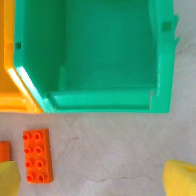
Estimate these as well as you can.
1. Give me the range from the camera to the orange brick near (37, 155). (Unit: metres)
0.224
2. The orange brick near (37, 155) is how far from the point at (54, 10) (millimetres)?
165
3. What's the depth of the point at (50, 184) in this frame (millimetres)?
229
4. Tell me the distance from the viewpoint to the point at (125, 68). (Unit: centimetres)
20.5
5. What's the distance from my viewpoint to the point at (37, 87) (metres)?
0.171
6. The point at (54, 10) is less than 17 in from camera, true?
Yes
